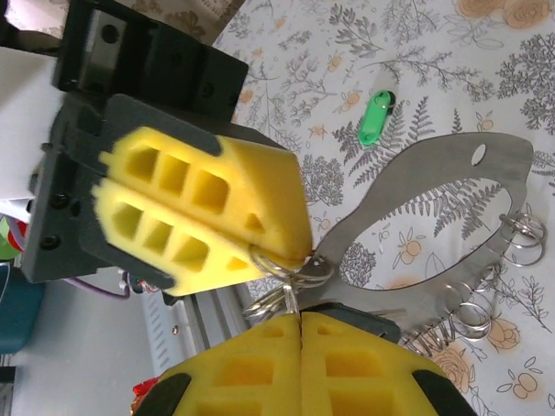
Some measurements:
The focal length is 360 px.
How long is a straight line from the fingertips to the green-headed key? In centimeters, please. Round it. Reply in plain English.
Right now, the green-headed key is 24 cm from the gripper tips.
